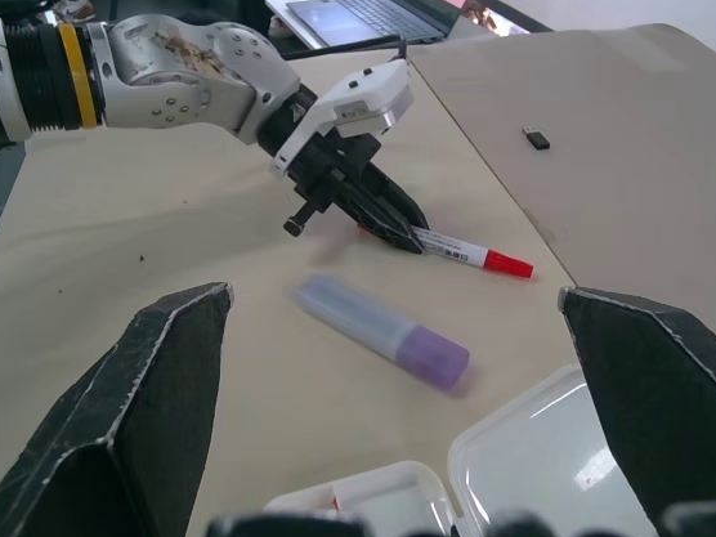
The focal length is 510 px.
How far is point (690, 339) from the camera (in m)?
0.07
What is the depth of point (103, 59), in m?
0.28
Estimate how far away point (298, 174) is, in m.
0.34
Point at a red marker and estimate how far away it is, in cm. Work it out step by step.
Position in the image: (448, 247)
Edges: (419, 238), (532, 273)
Apparent span = √((532 − 419)² + (273 − 238)²) = 118 px
True span ≈ 8.1 cm
Distance = focal length × true span ÷ apparent span = 510 × 8.1 ÷ 118 = 35.0 cm
